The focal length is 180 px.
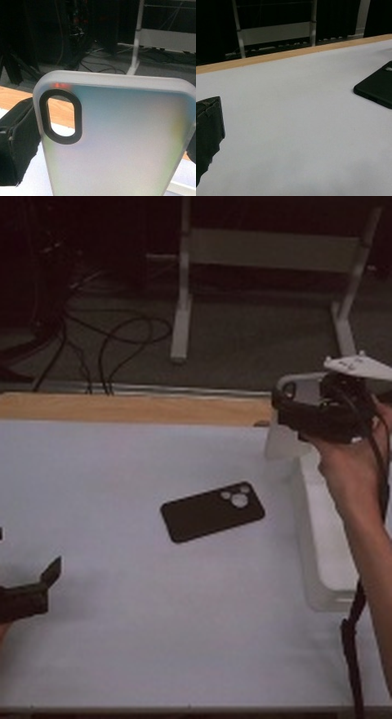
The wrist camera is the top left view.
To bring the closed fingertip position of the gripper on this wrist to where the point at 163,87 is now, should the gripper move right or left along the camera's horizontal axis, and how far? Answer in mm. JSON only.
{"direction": "right", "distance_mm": 20}

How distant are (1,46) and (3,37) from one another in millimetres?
64

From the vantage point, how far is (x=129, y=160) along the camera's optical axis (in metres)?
0.09

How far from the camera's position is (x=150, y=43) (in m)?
1.54

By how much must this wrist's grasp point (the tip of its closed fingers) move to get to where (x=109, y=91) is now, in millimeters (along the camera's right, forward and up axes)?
(0, -44, 11)

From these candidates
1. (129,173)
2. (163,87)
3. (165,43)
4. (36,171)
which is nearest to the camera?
(163,87)

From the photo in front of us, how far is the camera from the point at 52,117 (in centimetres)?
45.7

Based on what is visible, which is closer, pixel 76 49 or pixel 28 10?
pixel 28 10

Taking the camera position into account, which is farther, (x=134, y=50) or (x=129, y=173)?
(x=134, y=50)

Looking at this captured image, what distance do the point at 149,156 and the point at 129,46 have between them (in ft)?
6.89

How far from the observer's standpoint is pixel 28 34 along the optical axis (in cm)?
125.8

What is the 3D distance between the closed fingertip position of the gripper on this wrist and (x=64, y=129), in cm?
30.6

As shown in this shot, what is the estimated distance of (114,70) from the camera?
5.703 feet

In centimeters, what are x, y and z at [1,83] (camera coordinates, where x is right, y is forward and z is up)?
(-88.7, 159.4, 13.2)

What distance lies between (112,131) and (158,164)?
30 mm

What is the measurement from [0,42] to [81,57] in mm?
780

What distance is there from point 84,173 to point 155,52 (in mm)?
2056

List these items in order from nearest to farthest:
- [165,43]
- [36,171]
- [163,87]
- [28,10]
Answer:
[163,87] → [36,171] → [28,10] → [165,43]

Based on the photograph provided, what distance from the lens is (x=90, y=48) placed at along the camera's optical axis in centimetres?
208.2

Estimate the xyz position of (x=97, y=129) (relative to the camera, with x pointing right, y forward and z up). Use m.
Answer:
(0.000, 0.078, -0.014)

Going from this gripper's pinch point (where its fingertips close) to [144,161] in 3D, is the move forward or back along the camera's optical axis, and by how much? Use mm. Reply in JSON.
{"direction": "back", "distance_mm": 26}

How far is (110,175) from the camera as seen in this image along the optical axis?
9.3cm

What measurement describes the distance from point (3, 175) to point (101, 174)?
47mm

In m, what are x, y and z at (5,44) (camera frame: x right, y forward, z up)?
(-0.719, 1.338, 0.415)

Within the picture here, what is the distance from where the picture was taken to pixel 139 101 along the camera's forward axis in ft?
0.23

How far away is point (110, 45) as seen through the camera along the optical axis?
5.519 ft

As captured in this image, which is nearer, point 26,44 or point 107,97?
point 107,97
